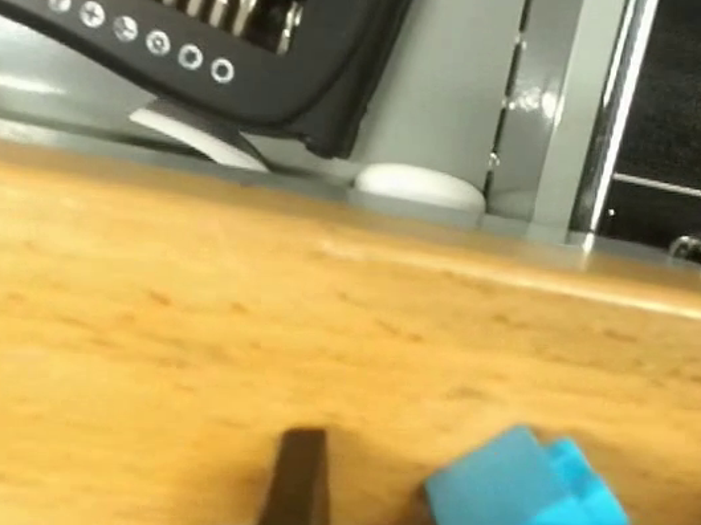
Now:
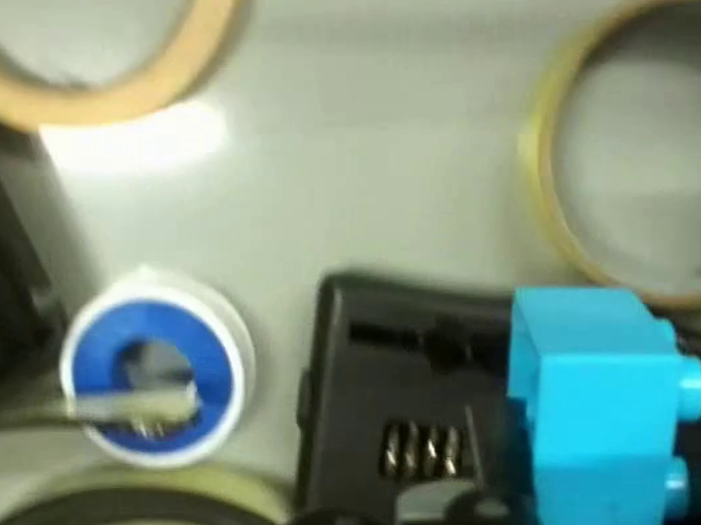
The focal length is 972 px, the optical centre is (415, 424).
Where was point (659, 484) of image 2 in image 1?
moved
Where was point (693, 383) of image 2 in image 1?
moved
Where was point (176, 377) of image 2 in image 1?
out of view
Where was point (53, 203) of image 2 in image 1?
out of view
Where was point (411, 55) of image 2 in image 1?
out of view
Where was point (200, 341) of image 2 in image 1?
out of view
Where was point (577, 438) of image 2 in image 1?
out of view
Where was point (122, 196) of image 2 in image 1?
out of view
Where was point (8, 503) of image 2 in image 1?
out of view
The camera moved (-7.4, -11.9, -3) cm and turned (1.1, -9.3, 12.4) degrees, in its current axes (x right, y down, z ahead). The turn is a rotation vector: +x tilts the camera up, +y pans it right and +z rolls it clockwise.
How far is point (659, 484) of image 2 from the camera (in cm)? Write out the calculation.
Same point in image 1: it moved, so can't triangulate
Depth by eye: about 14.6 cm
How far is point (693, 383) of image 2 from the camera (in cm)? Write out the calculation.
Same point in image 1: it moved, so can't triangulate
Depth by eye: about 14.5 cm
